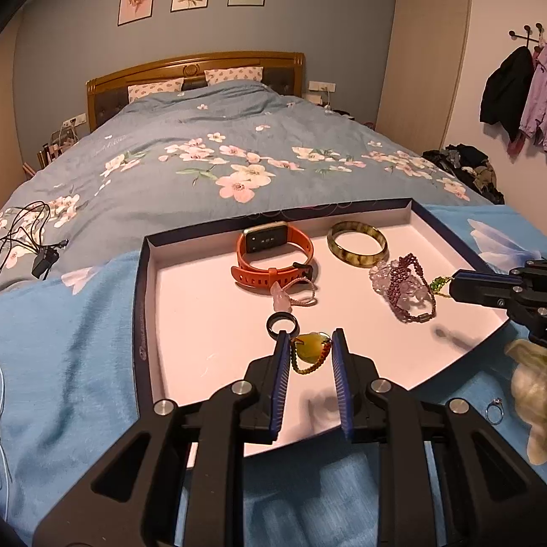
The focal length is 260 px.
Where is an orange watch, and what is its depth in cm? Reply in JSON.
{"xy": [268, 236], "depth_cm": 22.8}
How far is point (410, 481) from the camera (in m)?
0.041
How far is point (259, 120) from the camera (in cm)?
103.3
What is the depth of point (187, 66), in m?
1.327
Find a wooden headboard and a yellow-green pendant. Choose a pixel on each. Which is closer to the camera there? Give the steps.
Wooden headboard: pixel (286, 73), depth ≈ 163.3 cm
Yellow-green pendant: pixel (310, 346), depth ≈ 12.0 cm
Comparison: 12.0 < 163.3
Closer: yellow-green pendant
